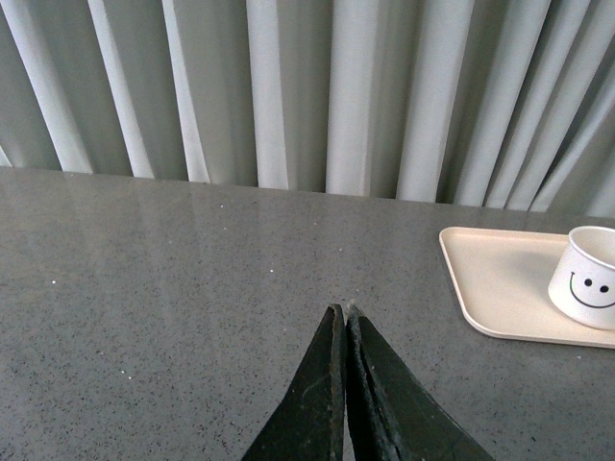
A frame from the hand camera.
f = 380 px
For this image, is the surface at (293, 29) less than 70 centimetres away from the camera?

yes

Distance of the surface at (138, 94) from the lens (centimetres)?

65.3 centimetres

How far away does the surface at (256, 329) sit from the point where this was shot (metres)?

0.413 metres

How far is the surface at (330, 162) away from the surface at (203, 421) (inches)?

19.0 inches

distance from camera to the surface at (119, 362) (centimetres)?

37.2 centimetres

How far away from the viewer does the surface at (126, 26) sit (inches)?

23.2 inches

